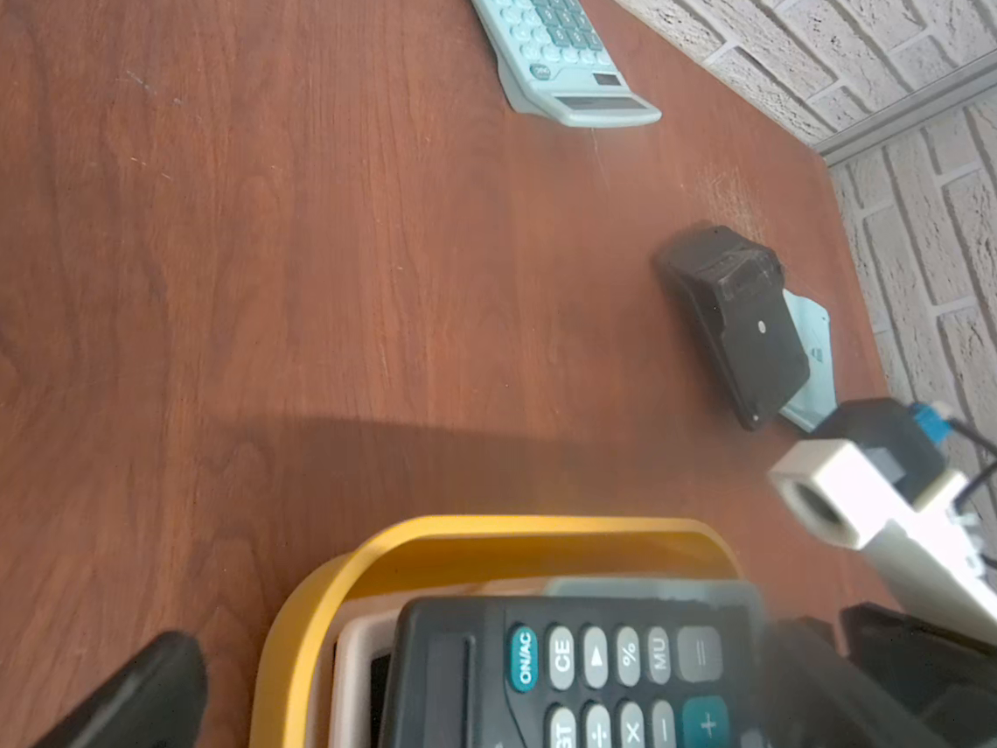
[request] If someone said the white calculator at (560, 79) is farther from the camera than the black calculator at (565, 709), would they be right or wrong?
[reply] right
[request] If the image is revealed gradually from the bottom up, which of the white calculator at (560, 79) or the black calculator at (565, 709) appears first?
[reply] the black calculator
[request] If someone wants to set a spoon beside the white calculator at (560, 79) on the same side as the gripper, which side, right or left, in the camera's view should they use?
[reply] left
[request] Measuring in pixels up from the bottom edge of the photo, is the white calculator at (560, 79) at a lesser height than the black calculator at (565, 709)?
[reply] no
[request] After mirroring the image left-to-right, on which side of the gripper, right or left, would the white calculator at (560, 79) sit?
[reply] left
